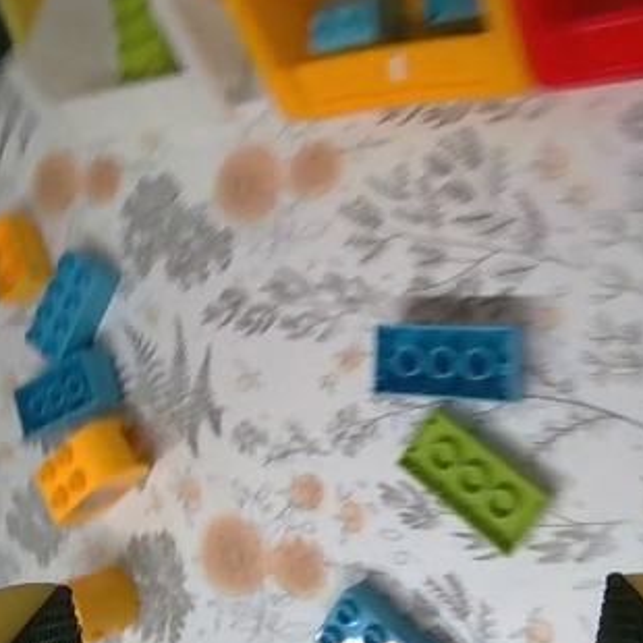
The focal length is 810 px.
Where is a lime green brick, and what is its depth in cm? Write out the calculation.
Position in the image: (444, 459)
Endpoints: (415, 437), (532, 527)
Span in pixels = √((532 − 415)² + (527 − 437)²) = 148 px
Real span ≈ 6.3 cm
Depth = focal length × real span / span in pixels = 810 × 6.3 / 148 = 34.5 cm
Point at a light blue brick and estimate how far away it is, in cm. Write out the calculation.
Position in the image: (81, 289)
Endpoints: (49, 360), (96, 256)
Span in pixels = √((96 − 49)² + (360 − 256)²) = 114 px
Real span ≈ 6.6 cm
Depth = focal length × real span / span in pixels = 810 × 6.6 / 114 = 46.9 cm
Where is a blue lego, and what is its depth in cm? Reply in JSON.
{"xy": [368, 635], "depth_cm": 36.0}
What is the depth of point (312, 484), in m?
0.402
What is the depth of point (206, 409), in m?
0.436
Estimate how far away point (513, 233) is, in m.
0.358
